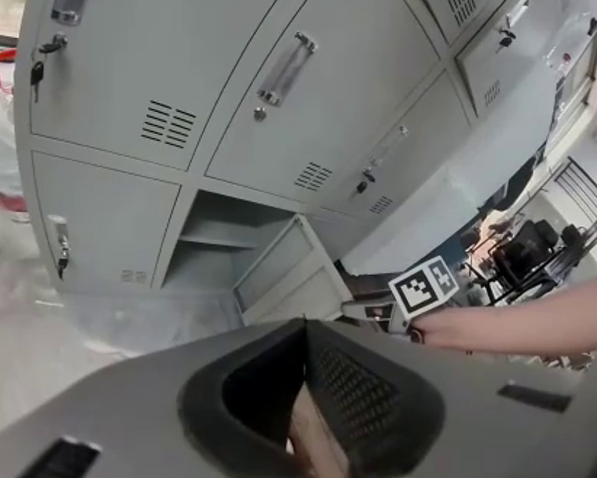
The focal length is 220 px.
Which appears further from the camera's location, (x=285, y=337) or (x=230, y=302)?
(x=230, y=302)

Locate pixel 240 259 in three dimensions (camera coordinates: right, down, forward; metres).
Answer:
(-0.209, 0.075, 0.780)

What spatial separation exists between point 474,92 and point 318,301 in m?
0.621

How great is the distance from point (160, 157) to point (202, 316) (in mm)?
567

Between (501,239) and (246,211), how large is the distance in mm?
2803

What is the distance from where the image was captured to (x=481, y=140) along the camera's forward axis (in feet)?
1.659

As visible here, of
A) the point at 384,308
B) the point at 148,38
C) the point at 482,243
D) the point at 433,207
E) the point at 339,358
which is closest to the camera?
the point at 339,358

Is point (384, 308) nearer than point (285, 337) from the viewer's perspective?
No

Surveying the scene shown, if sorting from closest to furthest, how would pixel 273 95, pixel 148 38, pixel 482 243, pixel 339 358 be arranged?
pixel 339 358 → pixel 148 38 → pixel 273 95 → pixel 482 243

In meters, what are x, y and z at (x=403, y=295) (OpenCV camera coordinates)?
(0.159, 0.090, 0.317)

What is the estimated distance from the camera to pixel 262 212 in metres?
0.683

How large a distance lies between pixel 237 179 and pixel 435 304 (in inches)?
15.20

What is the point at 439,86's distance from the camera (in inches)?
13.23

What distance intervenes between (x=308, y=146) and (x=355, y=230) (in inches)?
15.40

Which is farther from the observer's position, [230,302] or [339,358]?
[230,302]

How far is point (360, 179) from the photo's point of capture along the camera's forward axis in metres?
0.503

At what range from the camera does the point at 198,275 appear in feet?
2.364

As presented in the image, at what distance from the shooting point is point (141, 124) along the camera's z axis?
0.244 metres

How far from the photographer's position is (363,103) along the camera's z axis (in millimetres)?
334

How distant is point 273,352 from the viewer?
0.086 m

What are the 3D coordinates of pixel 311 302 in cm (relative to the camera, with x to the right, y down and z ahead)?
(3.1, 15.4, 52.1)

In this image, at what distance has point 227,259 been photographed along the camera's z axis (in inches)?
32.65

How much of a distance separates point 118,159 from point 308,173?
13.49 inches
